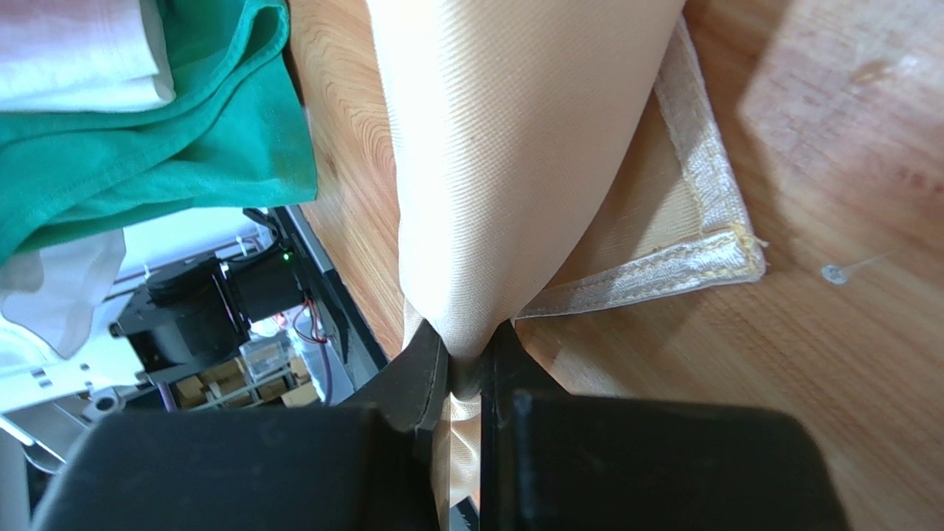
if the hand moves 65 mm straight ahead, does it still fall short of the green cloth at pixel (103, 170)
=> Yes
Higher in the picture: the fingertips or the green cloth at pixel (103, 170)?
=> The green cloth at pixel (103, 170)
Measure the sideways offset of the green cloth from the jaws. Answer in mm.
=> Left: 196 mm
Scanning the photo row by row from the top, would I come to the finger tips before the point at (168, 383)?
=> Yes
